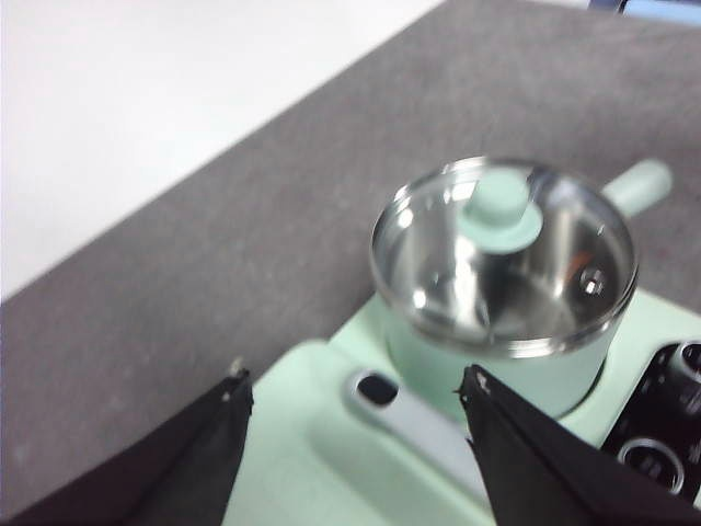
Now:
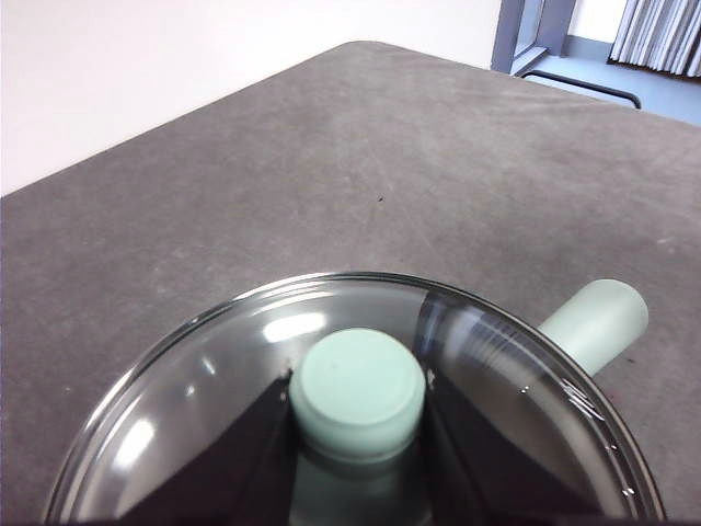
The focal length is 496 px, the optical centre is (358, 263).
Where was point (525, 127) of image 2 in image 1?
[613, 57]
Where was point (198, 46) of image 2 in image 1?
[340, 22]
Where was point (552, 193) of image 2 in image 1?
[632, 112]
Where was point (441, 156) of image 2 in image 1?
[538, 89]
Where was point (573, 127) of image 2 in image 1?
[657, 53]
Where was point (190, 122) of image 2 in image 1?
[336, 83]
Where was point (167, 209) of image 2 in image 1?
[334, 150]
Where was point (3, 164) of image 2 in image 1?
[225, 128]
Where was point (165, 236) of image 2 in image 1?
[337, 168]
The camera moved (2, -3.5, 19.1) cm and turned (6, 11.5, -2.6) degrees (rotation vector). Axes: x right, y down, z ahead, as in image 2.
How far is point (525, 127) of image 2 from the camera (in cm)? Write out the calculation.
Match in image 1: (613, 57)
Lens distortion: small
With the camera's turn undone = (613, 57) rotated by (-6, -11.5, 2.6) degrees = (498, 137)
Disparity in x = 498 - 525 = -27 px
Pixels from centre = 498 - 358 = 140 px
Depth = (focal length * move right - pixels from centre * move ahead) / disparity = (496 * 2 - 140 * 19.1) / (-27) = (992 - 2674) / (-27) = -1682 / (-27) = 62.3 cm
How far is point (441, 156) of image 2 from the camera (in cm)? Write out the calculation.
Match in image 1: (538, 89)
Lens distortion: small
With the camera's turn undone = (538, 89) rotated by (-6, -11.5, 2.6) degrees = (434, 158)
Disparity in x = 434 - 441 = -7 px, too small to triangulate
Estimated depth ≈ 56.0 cm
